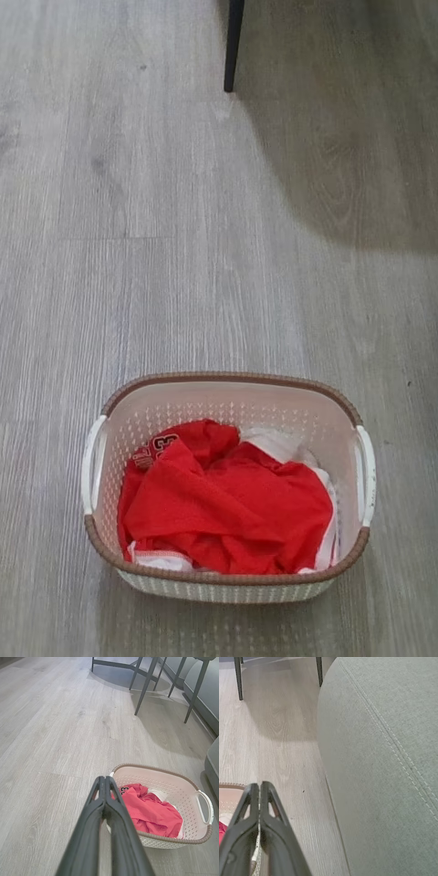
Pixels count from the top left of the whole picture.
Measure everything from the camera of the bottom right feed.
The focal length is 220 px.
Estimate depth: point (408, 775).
Roughly 28.3 centimeters from the viewpoint.
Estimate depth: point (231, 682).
Roughly 110.7 centimeters from the viewpoint.
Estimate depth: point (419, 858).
Roughly 25.6 centimeters from the viewpoint.
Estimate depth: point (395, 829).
Roughly 28.2 centimeters from the viewpoint.
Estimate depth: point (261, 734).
Roughly 80.8 centimeters from the viewpoint.
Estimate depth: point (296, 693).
Roughly 101.4 centimeters from the viewpoint.
